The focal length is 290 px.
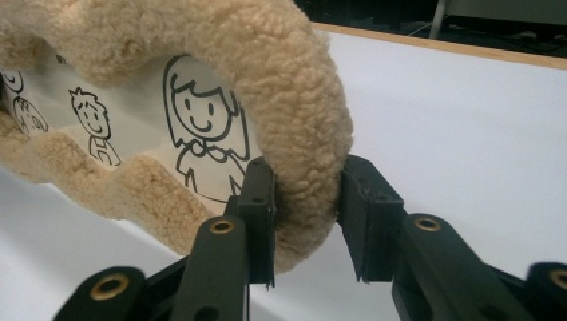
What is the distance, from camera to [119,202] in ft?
0.47

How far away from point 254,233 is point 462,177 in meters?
0.23

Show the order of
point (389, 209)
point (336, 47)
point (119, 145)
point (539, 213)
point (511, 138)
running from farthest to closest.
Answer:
point (336, 47), point (511, 138), point (539, 213), point (119, 145), point (389, 209)

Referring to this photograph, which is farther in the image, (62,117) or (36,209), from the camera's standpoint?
(36,209)

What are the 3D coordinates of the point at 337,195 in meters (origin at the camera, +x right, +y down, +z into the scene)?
(0.017, 0.011, 0.091)

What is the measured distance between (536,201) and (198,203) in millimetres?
245

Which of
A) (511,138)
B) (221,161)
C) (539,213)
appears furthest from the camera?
(511,138)

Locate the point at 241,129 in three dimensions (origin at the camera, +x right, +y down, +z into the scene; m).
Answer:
(-0.015, -0.011, 0.103)

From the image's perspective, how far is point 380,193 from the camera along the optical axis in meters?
0.07

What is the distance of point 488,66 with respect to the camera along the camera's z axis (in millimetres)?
358

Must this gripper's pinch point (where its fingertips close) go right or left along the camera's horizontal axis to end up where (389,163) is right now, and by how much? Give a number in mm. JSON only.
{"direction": "right", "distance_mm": 84}

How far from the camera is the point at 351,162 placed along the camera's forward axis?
0.305 feet

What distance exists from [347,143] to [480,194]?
0.19 meters

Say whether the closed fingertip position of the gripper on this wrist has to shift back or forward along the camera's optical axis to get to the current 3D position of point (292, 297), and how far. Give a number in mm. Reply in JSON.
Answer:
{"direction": "forward", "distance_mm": 70}

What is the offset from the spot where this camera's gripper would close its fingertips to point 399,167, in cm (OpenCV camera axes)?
(9.0, 0.0, 13.5)

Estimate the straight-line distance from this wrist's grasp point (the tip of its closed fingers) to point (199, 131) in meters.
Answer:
0.04

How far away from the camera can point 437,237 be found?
0.06m

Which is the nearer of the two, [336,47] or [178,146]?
[178,146]

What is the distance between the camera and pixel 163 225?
13.6cm

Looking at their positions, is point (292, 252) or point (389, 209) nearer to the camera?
point (389, 209)

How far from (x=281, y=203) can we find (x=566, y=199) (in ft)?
0.81

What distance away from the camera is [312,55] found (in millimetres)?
80

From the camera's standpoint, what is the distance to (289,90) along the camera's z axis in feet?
0.26

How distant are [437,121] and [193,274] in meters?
0.29

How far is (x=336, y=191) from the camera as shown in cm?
9.1

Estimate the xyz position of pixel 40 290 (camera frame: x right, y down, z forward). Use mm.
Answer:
(-165, 89, 197)

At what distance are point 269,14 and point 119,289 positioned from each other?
0.235 ft
